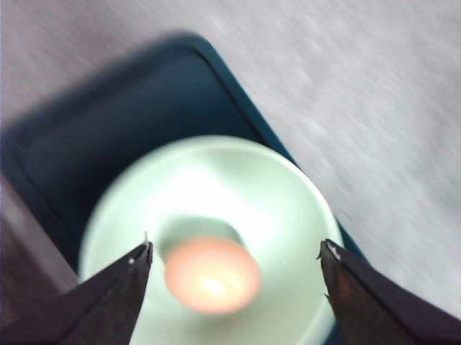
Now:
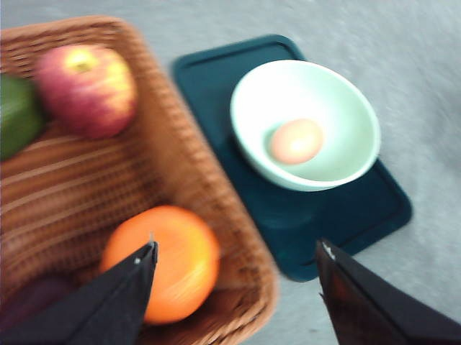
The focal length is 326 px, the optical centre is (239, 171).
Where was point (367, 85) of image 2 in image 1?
[334, 93]
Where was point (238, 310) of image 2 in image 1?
out of view
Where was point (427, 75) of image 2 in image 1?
[428, 48]
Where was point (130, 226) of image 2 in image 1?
out of view
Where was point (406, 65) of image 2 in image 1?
[397, 34]
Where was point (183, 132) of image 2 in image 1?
out of view
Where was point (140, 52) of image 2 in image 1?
out of view
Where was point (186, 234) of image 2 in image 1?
out of view
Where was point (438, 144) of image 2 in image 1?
[435, 174]
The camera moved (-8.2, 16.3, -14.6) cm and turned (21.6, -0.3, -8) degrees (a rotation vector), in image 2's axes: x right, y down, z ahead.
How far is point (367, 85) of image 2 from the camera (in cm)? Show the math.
Same point in image 1: (334, 93)
Lens distortion: small
Corrected for the turn = (334, 93) rotated by (-21.6, 0.3, 8) degrees = (336, 231)
Parallax in y = 231 - 85 = 146 px
Pixels from centre = 231 - 171 = 60 px
Depth = (focal length × move down - pixels from centre × move ahead) / parallax = (326 × 16.3 - 60 × (-14.6)) / 146 = (5313.8 - (-876)) / 146 = 6189.8 / 146 = 42.4 cm
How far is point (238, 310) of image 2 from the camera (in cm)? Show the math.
Same point in image 1: out of view, so can't triangulate
Depth ≈ 22.2 cm
